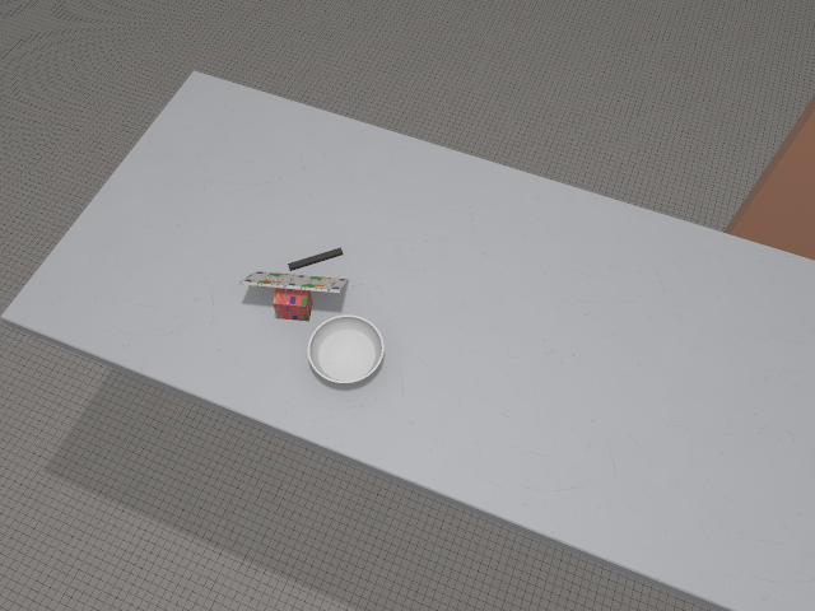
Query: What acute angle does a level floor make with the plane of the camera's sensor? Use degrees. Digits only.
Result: 30
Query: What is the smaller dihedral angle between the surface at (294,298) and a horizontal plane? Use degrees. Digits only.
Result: 2
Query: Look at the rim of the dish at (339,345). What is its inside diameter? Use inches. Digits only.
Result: 4
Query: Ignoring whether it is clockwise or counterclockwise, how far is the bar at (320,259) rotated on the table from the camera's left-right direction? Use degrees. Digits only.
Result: 21
